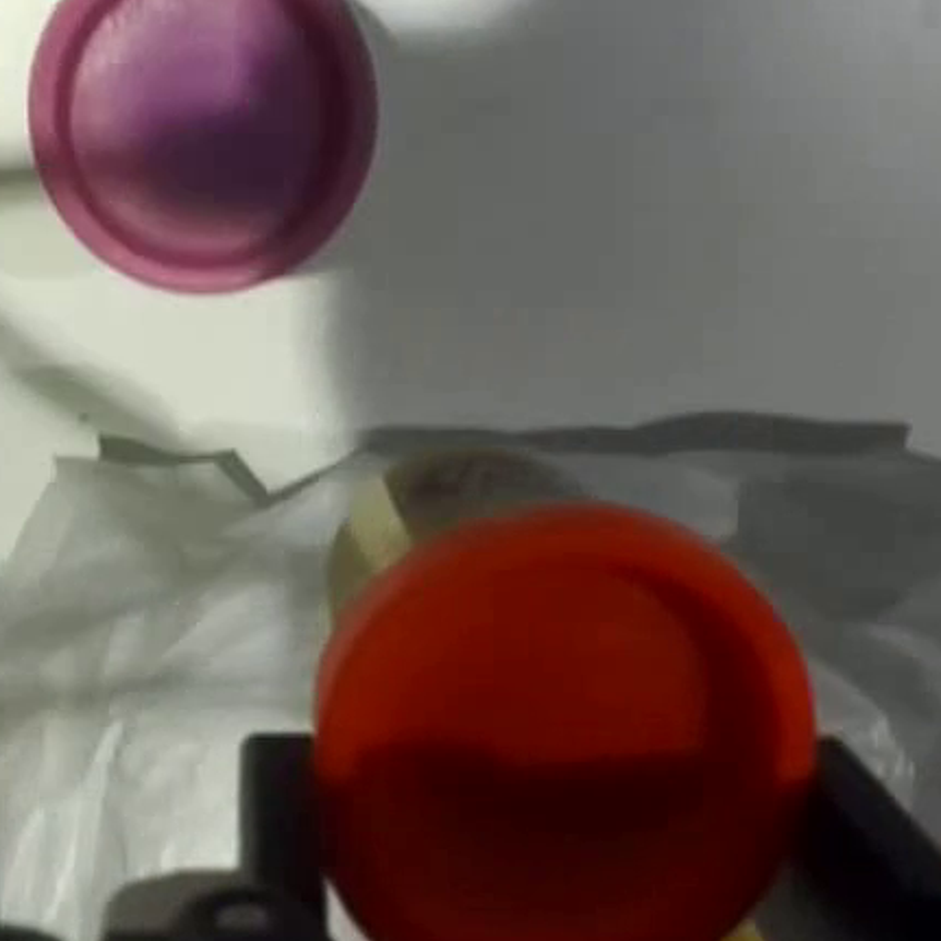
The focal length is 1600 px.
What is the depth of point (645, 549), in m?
0.149
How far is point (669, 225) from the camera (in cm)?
29.1
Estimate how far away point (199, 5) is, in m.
0.227
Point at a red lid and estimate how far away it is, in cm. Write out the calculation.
Pixel: (564, 688)
Edge pixels: (318, 787), (812, 721)
Size in the image = sqrt((812 - 318)^2 + (787 - 721)^2) = 498 px
Real size ≈ 4.7 cm
Depth = focal length * real size / size in the image = 1600 * 4.7 / 498 = 15.1 cm
